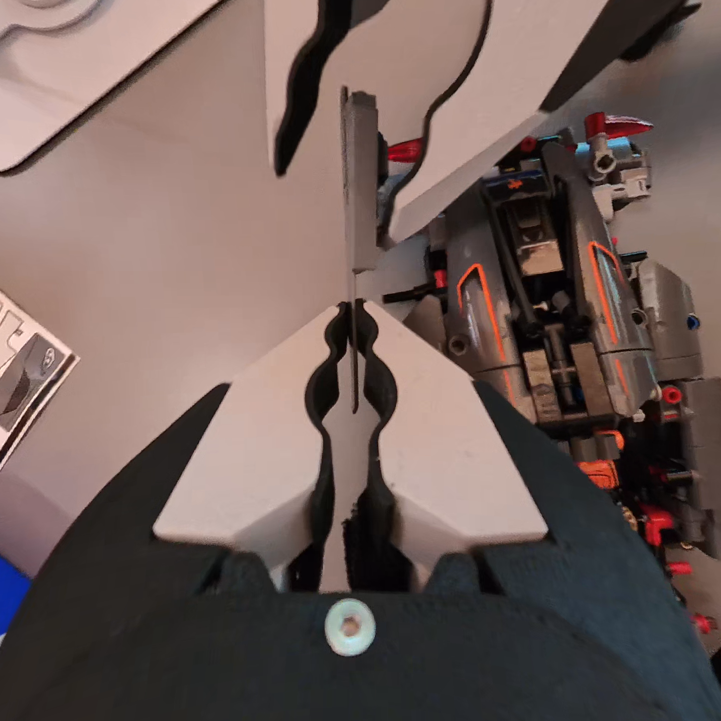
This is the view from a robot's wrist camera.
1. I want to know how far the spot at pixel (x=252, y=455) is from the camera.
8 cm
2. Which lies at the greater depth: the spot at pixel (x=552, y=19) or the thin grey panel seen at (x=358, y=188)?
the thin grey panel seen at (x=358, y=188)
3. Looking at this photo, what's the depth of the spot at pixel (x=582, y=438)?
15 cm
